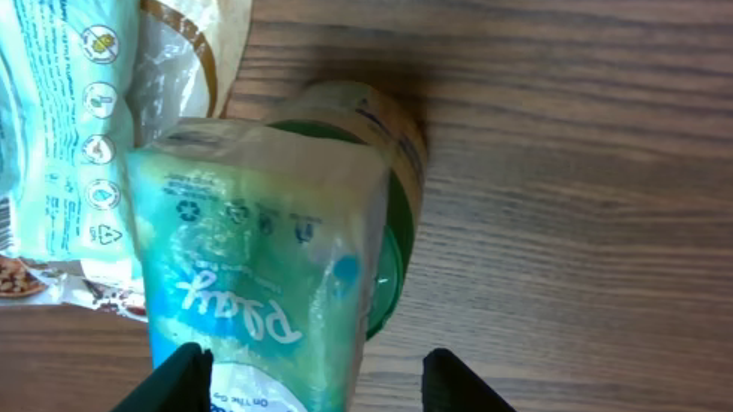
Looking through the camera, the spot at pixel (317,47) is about 18.7cm away.
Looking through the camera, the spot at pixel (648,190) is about 19.0cm away.
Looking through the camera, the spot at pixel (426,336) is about 23.9cm away.
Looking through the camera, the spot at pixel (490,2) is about 17.0cm away.
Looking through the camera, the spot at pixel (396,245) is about 12.4cm away.
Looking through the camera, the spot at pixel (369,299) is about 11.1cm away.
